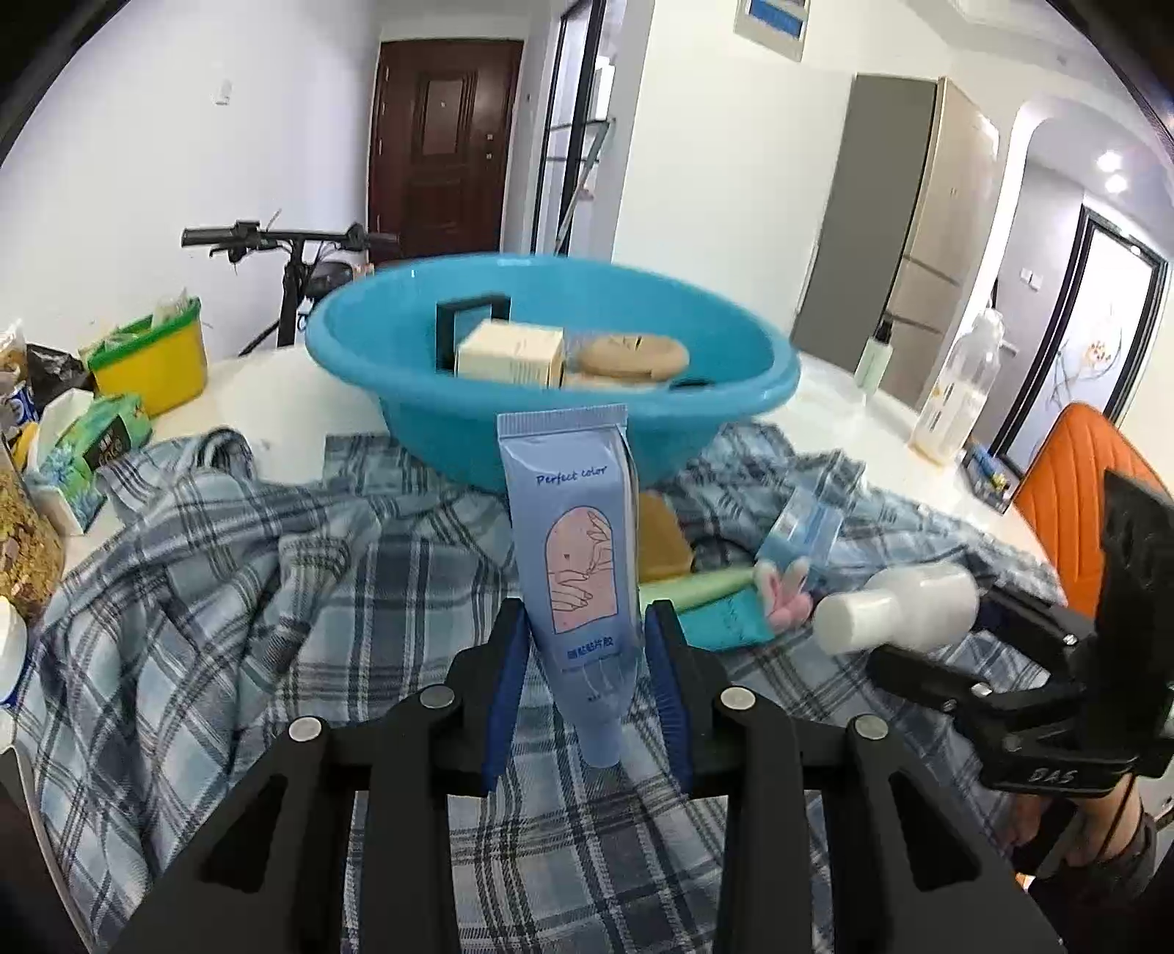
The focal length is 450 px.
<question>The light blue cream tube less wide than 1 centimetre?</question>
<answer>no</answer>
<question>The plaid shirt vs the light blue cream tube, which is nearer the lens?</question>
<answer>the light blue cream tube</answer>
<question>how far apart the light blue cream tube at pixel (572, 485) and the plaid shirt at pixel (242, 607)
Give it in cm. A rough figure will do.</question>
<answer>17 centimetres</answer>
